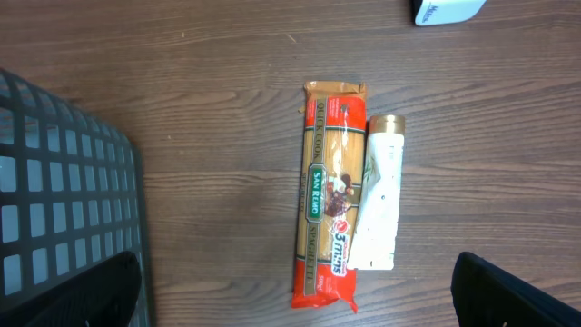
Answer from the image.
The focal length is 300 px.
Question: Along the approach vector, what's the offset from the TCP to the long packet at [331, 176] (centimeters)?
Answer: Approx. 28.2cm.

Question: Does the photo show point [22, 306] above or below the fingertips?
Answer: In the photo, point [22, 306] is below the fingertips.

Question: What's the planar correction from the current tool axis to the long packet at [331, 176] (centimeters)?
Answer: Move the gripper 5.5cm to the right and 11.9cm down.

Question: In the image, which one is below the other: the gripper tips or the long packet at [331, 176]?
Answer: In the image, the gripper tips are below the long packet at [331, 176].

